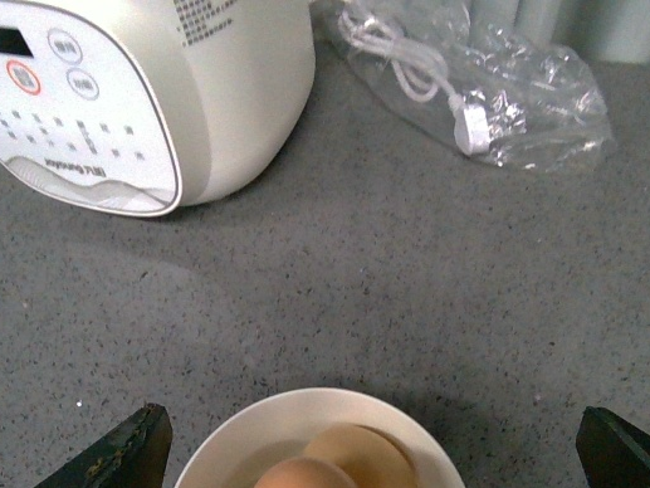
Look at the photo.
Any bowl in view? (yes/no)
=> Yes.
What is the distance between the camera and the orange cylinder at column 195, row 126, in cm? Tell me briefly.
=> I can't see the orange cylinder here.
